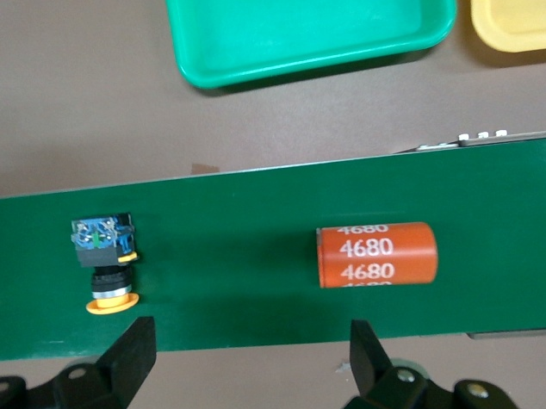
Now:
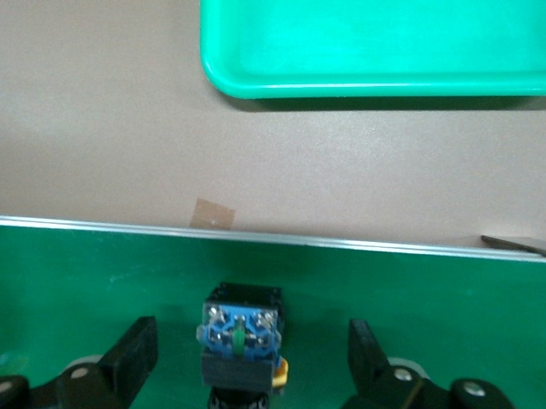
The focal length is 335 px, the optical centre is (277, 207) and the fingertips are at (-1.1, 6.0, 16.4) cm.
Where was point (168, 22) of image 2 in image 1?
[151, 45]
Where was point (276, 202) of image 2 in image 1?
[246, 156]
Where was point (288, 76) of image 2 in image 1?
[239, 67]
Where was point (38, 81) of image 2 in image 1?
[67, 100]
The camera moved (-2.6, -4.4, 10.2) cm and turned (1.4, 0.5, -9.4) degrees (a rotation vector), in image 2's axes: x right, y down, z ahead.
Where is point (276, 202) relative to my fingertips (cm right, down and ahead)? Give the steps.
Same point in image 1: (246, 156)
Lens distortion: small
With the camera's turn undone = (246, 156) rotated by (-1.4, -0.5, 9.4) degrees = (251, 160)
Parallax in y = 160 - 202 = -42 px
Pixels from centre = 160 - 207 = -47 px
Depth = (focal length * move down - pixels from centre * move ahead) / parallax = (335 * (-4.4) - (-47) * 10.2) / (-42) = (-1474 - (-479.4)) / (-42) = -994.6 / (-42) = 23.7 cm
Right of the camera = (x - centre x) * depth / focal length = (276 - 277) * 23.7 / 335 = -0.1 cm
Down from the camera = (y - centre y) * depth / focal length = (202 - 207) * 23.7 / 335 = -0.4 cm
Offset = (right, down, depth) - fingertips = (-0.1, -0.4, 23.7) - (-1.1, 6.0, 16.4) = (1.0, -6.4, 7.3) cm
Between the fingers? no
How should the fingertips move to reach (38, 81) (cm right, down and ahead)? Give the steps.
Same point in image 1: (67, 100)
Lens distortion: small
With the camera's turn undone = (67, 100) rotated by (-1.4, -0.5, 9.4) degrees = (84, 76)
Parallax in x = 84 - 38 = 46 px
Pixels from centre = 84 - 277 = -193 px
Depth = (focal length * move right - pixels from centre * move ahead) / parallax = (335 * (-2.6) - (-193) * 10.2) / 46 = (-871 - (-1968.6)) / 46 = 1097.6 / 46 = 23.9 cm
Right of the camera ≈ -17.3 cm
Down from the camera ≈ -9.1 cm
Offset = (right, down, depth) - fingertips = (-17.3, -9.1, 23.9) - (-1.1, 6.0, 16.4) = (-16.2, -15.1, 7.5) cm
Between the fingers? no
